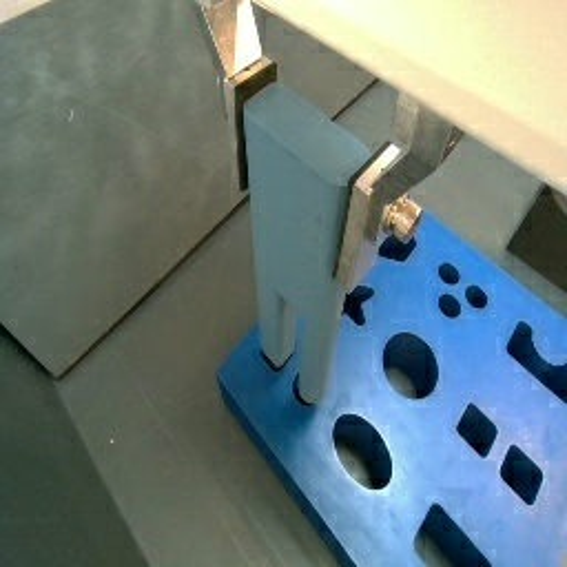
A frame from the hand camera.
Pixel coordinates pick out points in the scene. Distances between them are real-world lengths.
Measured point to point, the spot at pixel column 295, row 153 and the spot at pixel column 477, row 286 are 25.2 centimetres apart.
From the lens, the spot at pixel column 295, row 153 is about 11.9 centimetres away.
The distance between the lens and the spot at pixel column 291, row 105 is 12.9 centimetres.
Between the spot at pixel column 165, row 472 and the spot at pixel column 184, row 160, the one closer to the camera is the spot at pixel column 165, row 472.
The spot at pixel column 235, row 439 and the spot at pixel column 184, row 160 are 21.9 centimetres apart.
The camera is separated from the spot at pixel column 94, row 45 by 31.5 centimetres.
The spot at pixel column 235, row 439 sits 29.5 centimetres from the camera.
